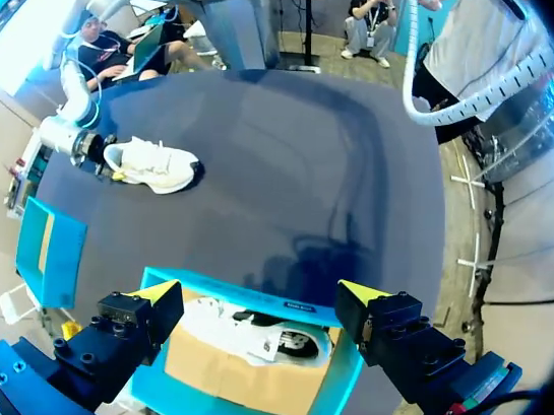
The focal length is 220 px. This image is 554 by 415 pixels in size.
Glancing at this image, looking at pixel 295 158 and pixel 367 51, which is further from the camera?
pixel 367 51

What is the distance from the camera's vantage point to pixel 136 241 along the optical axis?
46.3 cm

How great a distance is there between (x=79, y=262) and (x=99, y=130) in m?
0.535

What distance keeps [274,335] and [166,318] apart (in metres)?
0.263

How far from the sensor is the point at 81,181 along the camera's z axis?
546mm

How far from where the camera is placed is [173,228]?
0.467 m

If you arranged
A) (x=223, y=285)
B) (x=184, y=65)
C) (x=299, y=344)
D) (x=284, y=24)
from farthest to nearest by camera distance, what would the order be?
(x=284, y=24), (x=184, y=65), (x=223, y=285), (x=299, y=344)

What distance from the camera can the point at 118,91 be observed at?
26.66 inches

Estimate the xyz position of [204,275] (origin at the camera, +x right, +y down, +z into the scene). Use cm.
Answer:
(-15.4, 14.8, 43.0)

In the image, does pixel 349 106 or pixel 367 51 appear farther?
pixel 367 51

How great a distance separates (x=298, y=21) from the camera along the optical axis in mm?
1681

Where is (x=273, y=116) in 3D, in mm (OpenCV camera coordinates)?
(-5, -244, 538)

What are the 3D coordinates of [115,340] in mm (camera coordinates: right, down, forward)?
(-54, 47, 48)

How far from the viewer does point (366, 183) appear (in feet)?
1.527

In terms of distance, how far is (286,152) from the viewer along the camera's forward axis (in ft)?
1.645

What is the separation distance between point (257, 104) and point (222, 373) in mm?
694

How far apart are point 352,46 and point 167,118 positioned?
1.921 meters

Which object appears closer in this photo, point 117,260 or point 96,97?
point 117,260

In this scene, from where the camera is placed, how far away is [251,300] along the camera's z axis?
12.07 inches

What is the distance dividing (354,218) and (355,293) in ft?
1.248

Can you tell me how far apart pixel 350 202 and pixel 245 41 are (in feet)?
2.777

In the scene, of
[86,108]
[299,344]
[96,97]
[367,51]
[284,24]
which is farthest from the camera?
[284,24]

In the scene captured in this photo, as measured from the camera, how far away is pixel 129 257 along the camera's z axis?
1.484 ft
